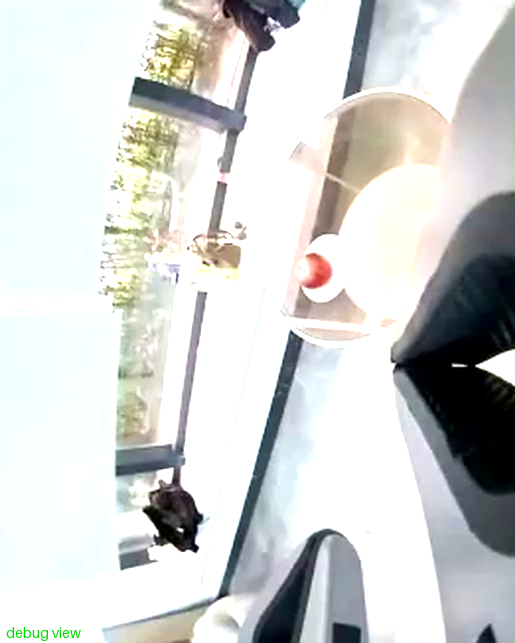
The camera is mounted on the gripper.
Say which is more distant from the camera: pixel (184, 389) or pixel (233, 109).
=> Pixel (184, 389)
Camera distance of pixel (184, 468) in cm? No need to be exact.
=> 160 cm
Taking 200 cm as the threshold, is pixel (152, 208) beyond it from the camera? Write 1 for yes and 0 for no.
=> 0
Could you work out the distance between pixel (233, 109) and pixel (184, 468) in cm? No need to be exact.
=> 191 cm
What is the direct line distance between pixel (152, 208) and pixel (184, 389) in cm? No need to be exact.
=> 92 cm
